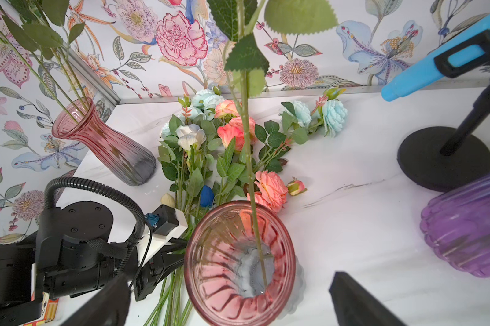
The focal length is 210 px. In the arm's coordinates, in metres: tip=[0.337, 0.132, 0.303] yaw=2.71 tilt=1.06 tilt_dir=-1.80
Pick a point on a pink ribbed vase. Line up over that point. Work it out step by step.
Pink ribbed vase: pixel (240, 315)
Going straight down, the gripper lands at: (266, 299)
Gap right in the image ≈ -0.022 m
Gap up in the image ≈ -0.010 m
Image right, in the arm's axes = (cos(yaw), sin(yaw)) = (cos(2.71), sin(2.71)) = (-0.908, 0.418)
Image up, in the arm's axes = (-sin(yaw), cos(yaw)) = (-0.418, -0.908)
Move = gap right * image right + gap up * image up = -0.022 * (-0.908, 0.418) + (-0.010) * (-0.418, -0.908) = (0.024, 0.000) m
New position = tip + move = (0.337, 0.132) + (0.024, 0.000) = (0.361, 0.132) m
Distance to move = sqrt(0.024^2 + 0.000^2) = 0.024 m
Lined up already (within 0.02 m)? 0.024 >= 0.02, so no
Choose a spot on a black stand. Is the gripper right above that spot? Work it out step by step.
Black stand: pixel (444, 155)
Going straight down, the gripper lands at: (266, 299)
Gap right in the image ≈ 0.272 m
Gap up in the image ≈ 0.194 m
Image right, in the arm's axes = (cos(yaw), sin(yaw)) = (cos(2.71), sin(2.71)) = (-0.908, 0.418)
Image up, in the arm's axes = (-sin(yaw), cos(yaw)) = (-0.418, -0.908)
Move = gap right * image right + gap up * image up = 0.272 * (-0.908, 0.418) + 0.194 * (-0.418, -0.908) = (-0.328, -0.062) m
New position = tip + move = (0.337, 0.132) + (-0.328, -0.062) = (0.009, 0.070) m
Distance to move = sqrt((-0.328)^2 + (-0.062)^2) = 0.334 m
Lined up (within 0.02 m)? 0.334 >= 0.02, so no
